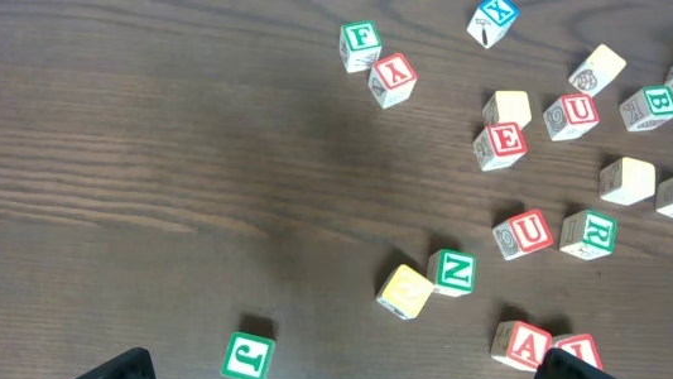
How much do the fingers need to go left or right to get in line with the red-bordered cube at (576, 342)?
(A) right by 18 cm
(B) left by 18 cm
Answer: A
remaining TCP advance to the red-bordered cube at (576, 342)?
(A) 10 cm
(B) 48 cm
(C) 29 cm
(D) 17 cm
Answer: D
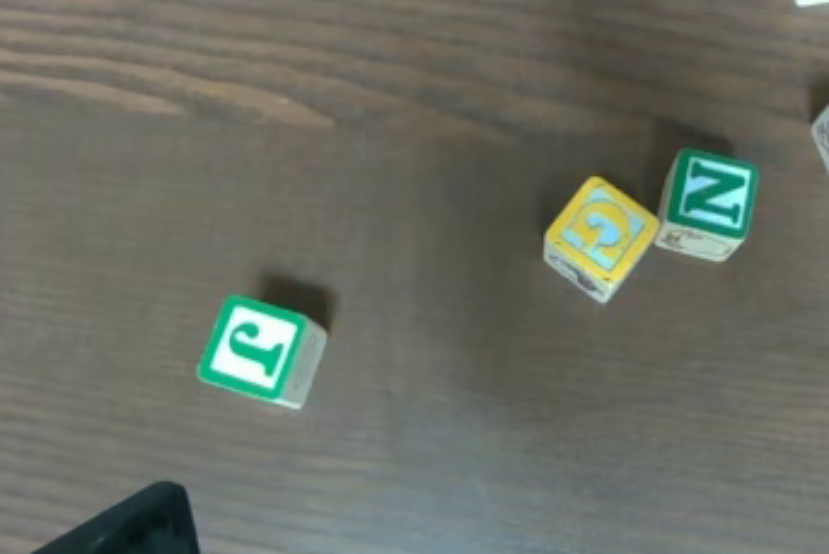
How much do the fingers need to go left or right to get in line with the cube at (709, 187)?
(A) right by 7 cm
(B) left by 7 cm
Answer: A
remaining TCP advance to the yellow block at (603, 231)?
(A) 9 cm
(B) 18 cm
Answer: B
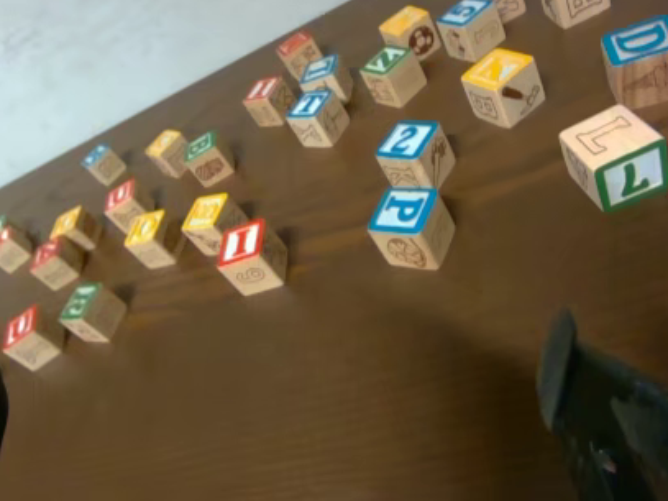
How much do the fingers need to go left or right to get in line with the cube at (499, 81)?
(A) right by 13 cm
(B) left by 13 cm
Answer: A
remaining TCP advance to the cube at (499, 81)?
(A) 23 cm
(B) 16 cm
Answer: A
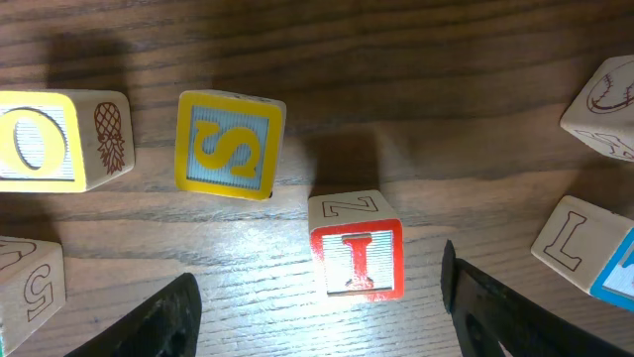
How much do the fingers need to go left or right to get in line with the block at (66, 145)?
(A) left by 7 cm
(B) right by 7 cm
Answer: A
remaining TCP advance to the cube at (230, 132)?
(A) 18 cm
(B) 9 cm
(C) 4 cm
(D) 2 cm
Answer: D
